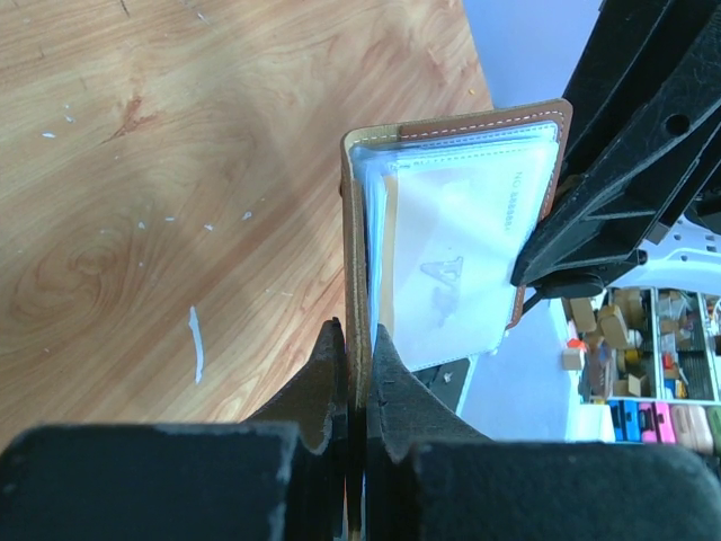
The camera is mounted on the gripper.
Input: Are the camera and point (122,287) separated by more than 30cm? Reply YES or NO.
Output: NO
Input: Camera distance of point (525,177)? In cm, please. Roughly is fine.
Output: roughly 15cm
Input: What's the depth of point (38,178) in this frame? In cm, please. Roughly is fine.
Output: roughly 17cm
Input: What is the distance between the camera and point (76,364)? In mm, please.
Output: roughly 173mm
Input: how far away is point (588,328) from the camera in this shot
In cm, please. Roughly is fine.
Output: roughly 402cm
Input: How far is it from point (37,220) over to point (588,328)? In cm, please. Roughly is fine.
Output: roughly 438cm
